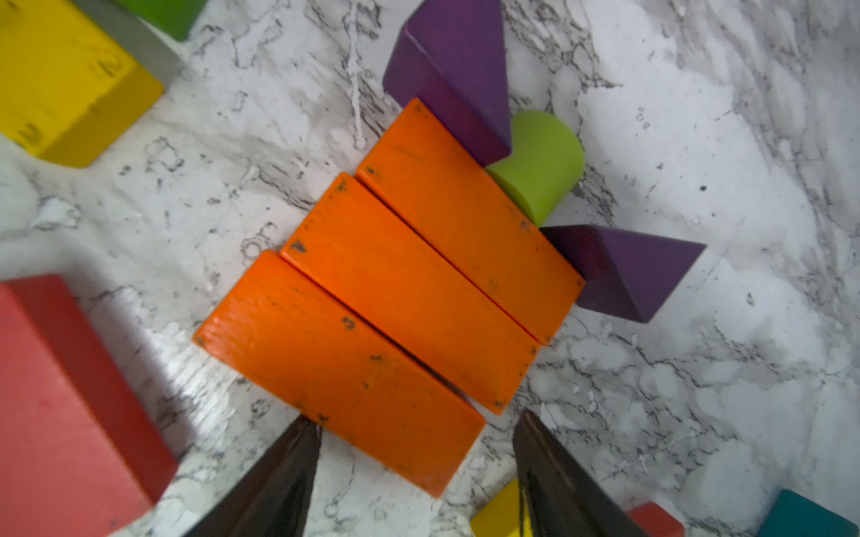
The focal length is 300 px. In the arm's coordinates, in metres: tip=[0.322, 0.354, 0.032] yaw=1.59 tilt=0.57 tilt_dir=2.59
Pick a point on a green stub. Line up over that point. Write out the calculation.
Green stub: pixel (539, 163)
Where the gripper would land: (421, 432)
Gap right in the picture ≈ 0.040 m
Gap up in the picture ≈ 0.082 m
Picture right, in the arm's axes = (cos(yaw), sin(yaw)) = (cos(1.59), sin(1.59)) = (-0.019, 1.000)
Picture up, in the arm's axes = (-sin(yaw), cos(yaw)) = (-1.000, -0.019)
Move = gap right · picture right + gap up · picture up = 0.040 · (-0.019, 1.000) + 0.082 · (-1.000, -0.019) = (-0.083, 0.038) m
Goal = tip + move = (0.322, 0.354) + (-0.083, 0.038) = (0.239, 0.392) m
Distance to move = √((-0.083)² + 0.038²) = 0.091 m
Already lined up (within 0.02 m)? 0.091 ≥ 0.02, so no
